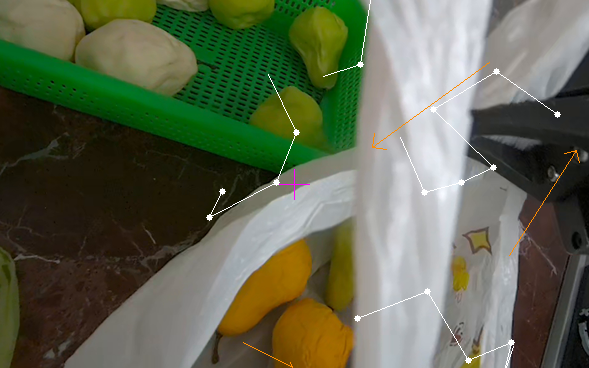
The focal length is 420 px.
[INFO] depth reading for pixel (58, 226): 14 in
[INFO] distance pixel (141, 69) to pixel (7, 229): 6 in
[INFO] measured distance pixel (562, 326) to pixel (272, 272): 15 in
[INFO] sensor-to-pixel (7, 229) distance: 14 in
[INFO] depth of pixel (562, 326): 19 in
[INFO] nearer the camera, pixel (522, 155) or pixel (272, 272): Pixel (522, 155)
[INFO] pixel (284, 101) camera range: 16 in
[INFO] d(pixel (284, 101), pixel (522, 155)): 10 in
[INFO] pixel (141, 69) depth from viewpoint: 14 in
